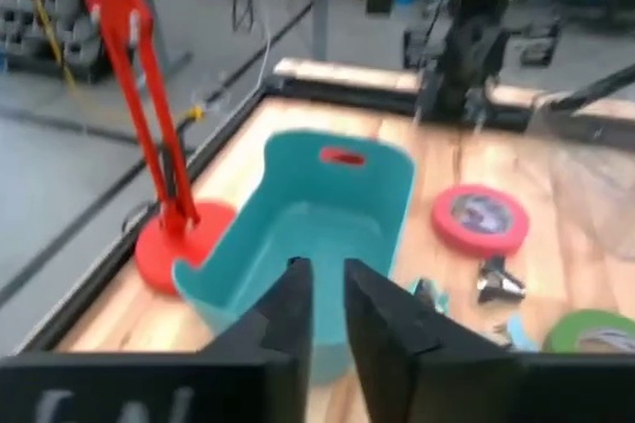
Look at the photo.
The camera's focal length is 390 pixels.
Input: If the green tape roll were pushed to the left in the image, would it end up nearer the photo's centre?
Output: Yes
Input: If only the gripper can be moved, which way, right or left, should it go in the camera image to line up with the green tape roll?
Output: Right
